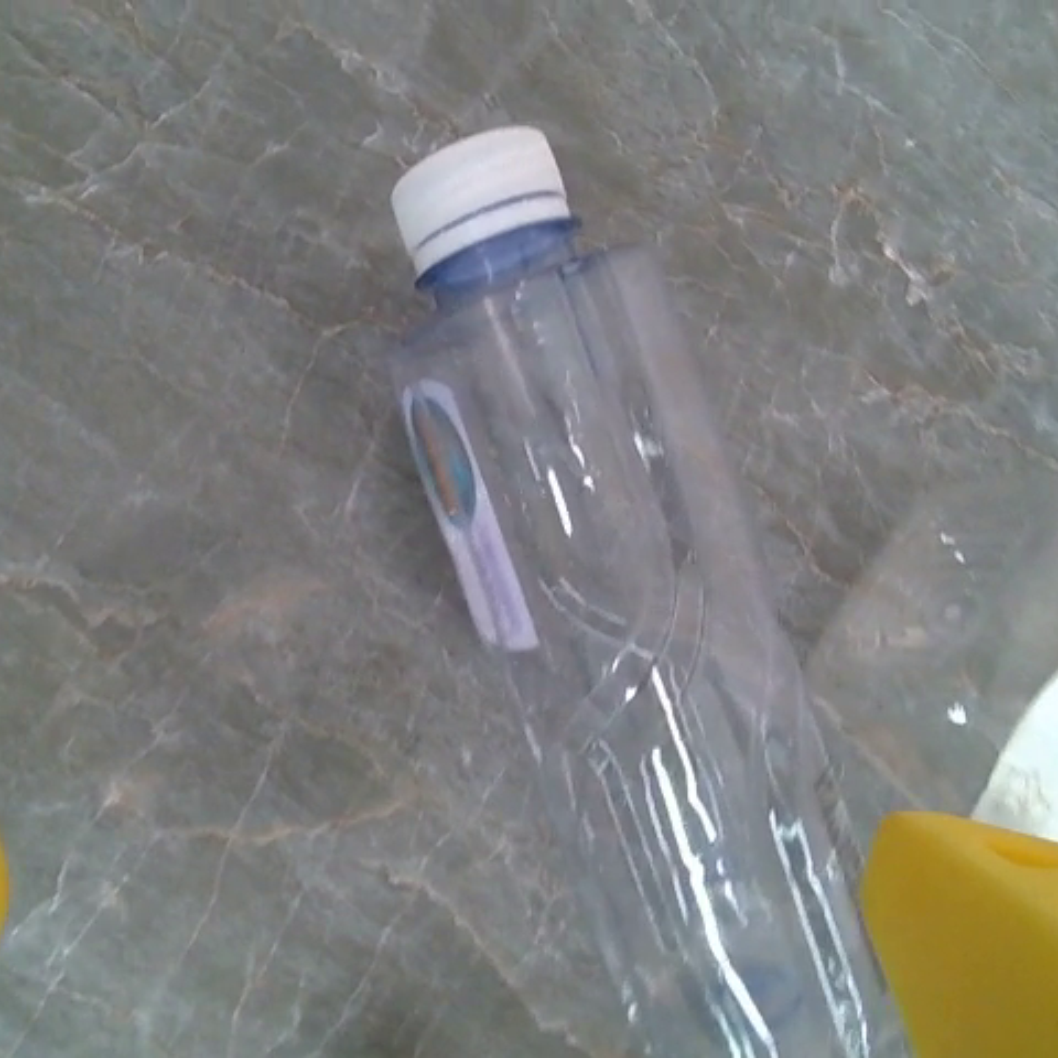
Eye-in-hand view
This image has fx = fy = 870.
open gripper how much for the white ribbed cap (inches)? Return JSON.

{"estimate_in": 0.7}

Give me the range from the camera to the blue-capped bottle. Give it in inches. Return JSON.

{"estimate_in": 5.8}

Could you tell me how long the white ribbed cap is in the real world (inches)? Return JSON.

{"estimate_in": 1.2}

